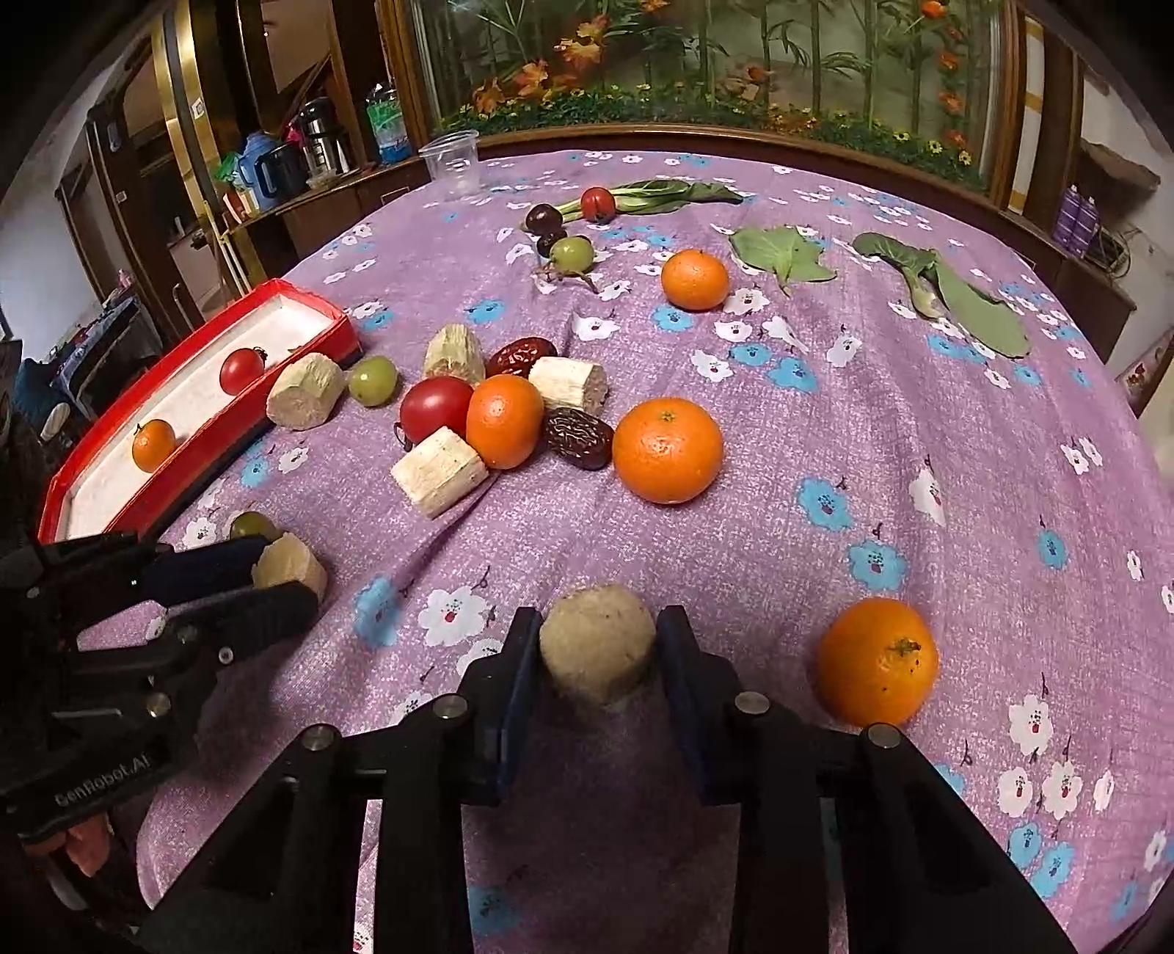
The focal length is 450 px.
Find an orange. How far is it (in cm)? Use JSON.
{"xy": [666, 445], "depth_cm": 13.6}
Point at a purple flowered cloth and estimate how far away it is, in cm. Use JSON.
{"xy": [601, 826], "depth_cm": 9.4}
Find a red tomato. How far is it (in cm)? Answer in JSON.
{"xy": [438, 402], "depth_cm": 16.0}
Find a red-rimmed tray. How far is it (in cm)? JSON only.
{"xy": [271, 310], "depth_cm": 30.1}
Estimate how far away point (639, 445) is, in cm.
13.9
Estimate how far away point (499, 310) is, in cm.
24.4
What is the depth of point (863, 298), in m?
0.230
